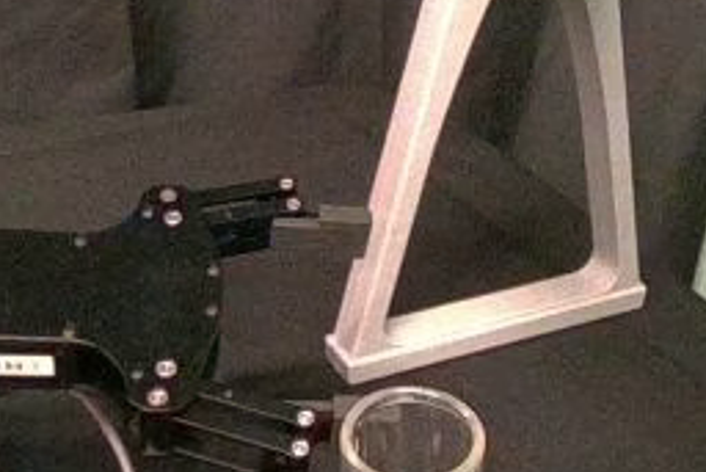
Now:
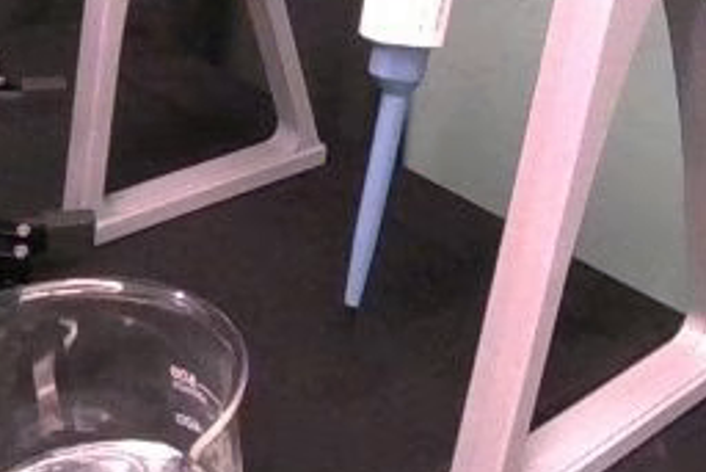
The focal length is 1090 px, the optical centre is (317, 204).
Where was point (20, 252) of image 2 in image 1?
[298, 449]
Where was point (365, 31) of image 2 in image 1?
out of view
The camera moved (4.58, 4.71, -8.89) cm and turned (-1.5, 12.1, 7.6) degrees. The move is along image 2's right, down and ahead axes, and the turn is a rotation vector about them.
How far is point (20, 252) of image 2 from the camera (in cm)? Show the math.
In image 1: (298, 449)
Lens distortion: small
Without the rotation = (298, 449) rotated by (1.5, -12.1, -7.6) degrees = (97, 440)
Parallax in y = 440 − 252 = 188 px
Pixels from centre = 440 − 204 = 236 px
Depth = (focal length × move down − pixels from centre × move ahead) ÷ parallax = (1090 × 4.71 − 236 × (-8.89)) ÷ 188 = (5133.9 − (-2098.04)) ÷ 188 = 7231.94 ÷ 188 = 38.5 cm
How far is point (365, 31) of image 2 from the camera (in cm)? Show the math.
In image 1: out of view, so can't triangulate
Estimated depth ≈ 35.5 cm
